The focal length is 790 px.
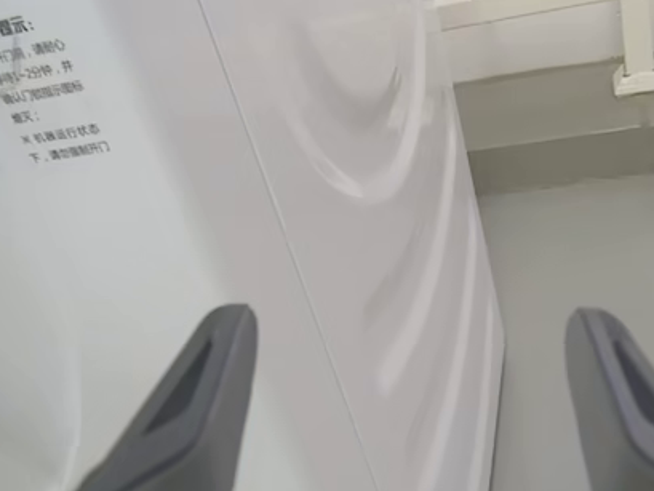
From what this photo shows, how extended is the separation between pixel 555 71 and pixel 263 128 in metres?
1.030

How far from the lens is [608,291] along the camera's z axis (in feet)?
2.844

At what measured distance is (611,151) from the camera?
3.454 ft

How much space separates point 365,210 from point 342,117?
0.052 m

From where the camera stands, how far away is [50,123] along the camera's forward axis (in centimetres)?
25.7

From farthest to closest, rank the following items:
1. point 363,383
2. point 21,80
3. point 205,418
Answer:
point 363,383 → point 21,80 → point 205,418

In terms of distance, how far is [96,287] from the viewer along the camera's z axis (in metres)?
0.291

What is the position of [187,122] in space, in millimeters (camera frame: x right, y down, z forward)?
(-46, -41, 265)

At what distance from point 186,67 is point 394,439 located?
0.806 feet

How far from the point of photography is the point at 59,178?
0.876 feet

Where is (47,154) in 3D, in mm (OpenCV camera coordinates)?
(-91, -29, 263)

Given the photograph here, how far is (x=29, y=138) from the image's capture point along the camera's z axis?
0.261 metres

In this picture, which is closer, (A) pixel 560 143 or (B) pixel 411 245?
(B) pixel 411 245

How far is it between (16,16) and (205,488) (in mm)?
197

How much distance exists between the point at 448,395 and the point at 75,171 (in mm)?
368

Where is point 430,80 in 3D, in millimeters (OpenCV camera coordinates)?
(81, -130, 618)

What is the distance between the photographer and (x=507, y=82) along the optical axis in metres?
1.274

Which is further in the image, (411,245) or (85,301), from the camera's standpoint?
(411,245)

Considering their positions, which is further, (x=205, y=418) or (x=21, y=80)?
(x=21, y=80)

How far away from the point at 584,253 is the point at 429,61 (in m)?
0.437

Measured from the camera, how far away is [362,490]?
1.236ft

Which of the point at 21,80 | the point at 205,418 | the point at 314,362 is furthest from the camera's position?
the point at 314,362

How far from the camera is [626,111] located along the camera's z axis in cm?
107.9
